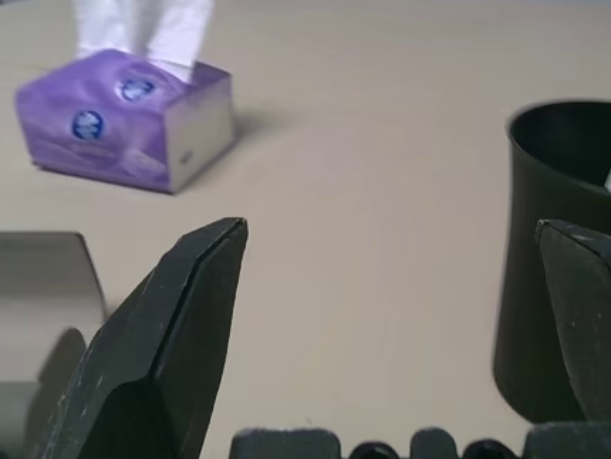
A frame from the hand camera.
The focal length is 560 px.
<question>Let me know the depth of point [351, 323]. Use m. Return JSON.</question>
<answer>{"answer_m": 0.282}</answer>
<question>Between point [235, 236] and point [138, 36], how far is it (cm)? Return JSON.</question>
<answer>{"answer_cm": 32.8}</answer>
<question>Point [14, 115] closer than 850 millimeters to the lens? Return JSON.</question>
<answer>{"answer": true}</answer>
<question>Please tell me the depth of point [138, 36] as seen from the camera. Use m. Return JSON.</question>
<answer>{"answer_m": 0.396}</answer>
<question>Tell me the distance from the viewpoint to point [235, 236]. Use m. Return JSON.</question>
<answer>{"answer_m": 0.117}</answer>
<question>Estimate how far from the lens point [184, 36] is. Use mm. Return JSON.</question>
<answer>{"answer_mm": 397}</answer>
